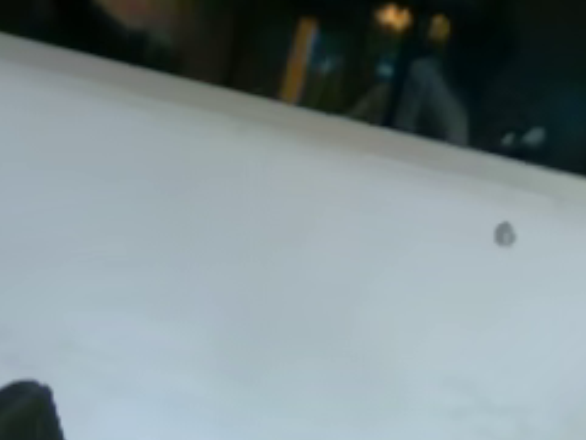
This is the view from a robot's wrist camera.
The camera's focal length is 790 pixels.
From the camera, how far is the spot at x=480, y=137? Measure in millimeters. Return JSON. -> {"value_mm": 676}
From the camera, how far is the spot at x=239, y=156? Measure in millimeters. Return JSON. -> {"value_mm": 681}
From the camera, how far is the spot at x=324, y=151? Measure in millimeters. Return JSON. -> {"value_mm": 662}
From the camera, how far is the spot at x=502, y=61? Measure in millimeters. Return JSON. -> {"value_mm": 670}
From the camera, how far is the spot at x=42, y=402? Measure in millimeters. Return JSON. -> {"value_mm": 101}
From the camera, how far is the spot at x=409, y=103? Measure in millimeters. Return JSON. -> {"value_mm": 690}
